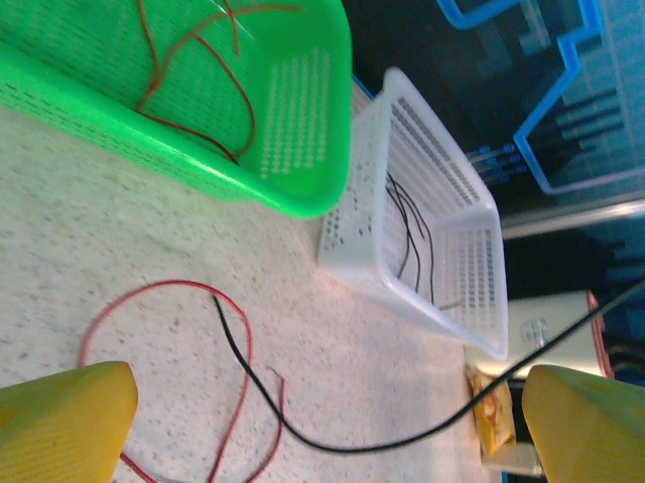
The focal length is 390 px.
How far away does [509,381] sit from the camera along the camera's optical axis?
0.720 m

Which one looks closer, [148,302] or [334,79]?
[148,302]

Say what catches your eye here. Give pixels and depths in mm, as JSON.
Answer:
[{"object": "white basket", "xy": [443, 292], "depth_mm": 618}, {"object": "table", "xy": [121, 221], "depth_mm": 276}]

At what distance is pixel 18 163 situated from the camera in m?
0.234

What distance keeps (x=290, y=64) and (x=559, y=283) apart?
29.48 inches

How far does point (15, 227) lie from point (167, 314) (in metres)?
0.109

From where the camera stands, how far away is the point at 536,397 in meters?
0.088

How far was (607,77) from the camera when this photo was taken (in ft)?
1.860

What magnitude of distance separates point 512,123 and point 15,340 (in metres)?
0.716

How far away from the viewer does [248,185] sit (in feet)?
0.796

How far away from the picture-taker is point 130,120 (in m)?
0.190

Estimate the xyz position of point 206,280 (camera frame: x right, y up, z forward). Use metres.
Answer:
(-0.095, -0.032, 0.319)

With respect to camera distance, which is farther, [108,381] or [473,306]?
[473,306]

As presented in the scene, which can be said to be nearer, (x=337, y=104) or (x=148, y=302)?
(x=148, y=302)

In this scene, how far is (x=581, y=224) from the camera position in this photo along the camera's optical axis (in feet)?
2.787

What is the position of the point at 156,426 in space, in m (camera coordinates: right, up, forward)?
(-0.113, -0.127, 0.266)

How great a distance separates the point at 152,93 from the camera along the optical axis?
1.000 ft
